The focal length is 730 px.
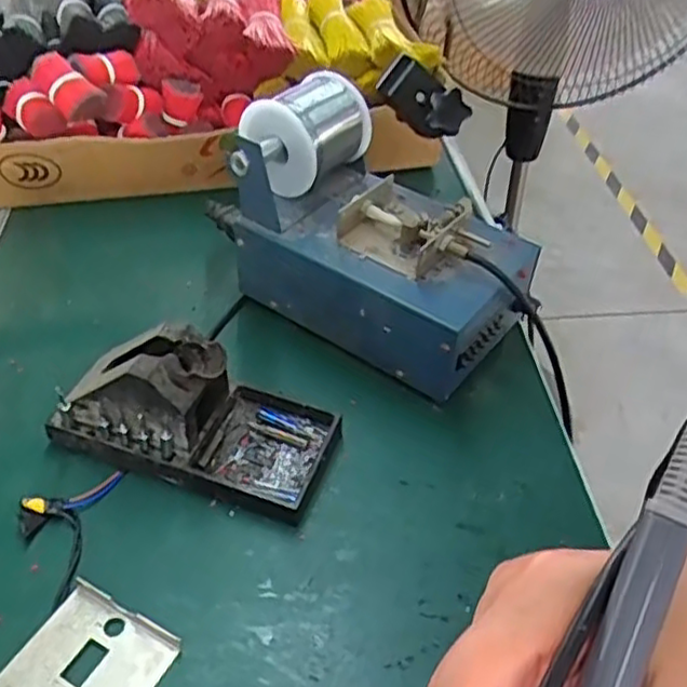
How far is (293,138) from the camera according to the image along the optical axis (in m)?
0.501

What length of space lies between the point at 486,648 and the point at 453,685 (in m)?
0.013

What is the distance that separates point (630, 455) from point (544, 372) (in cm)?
111.7

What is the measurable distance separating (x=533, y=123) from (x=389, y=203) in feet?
2.573

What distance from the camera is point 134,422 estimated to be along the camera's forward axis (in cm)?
42.0

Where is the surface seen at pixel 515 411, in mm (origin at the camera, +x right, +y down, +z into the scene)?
(114, 45, 483)

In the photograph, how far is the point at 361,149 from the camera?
0.563m

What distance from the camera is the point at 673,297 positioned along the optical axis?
1.934 metres

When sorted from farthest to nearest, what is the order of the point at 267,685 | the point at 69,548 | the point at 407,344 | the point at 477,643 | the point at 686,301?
the point at 686,301 → the point at 407,344 → the point at 69,548 → the point at 267,685 → the point at 477,643

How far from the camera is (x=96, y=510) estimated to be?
412 millimetres

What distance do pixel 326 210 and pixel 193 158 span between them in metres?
0.188

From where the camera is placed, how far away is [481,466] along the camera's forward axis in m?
0.444

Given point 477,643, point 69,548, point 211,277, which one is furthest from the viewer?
point 211,277

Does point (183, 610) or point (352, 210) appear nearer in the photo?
point (183, 610)

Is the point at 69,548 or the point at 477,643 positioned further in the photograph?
the point at 69,548

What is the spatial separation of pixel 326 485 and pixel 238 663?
11.4 cm

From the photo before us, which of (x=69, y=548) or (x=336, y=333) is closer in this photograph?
(x=69, y=548)

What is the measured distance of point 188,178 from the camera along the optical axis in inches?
26.52

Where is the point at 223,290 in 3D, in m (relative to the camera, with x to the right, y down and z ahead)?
(-0.094, -0.042, 0.567)

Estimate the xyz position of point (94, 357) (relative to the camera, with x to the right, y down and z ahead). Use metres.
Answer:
(-0.175, 0.009, 0.511)

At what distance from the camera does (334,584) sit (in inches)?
15.13

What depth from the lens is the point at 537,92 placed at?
111.0 cm

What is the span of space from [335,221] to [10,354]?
244 millimetres
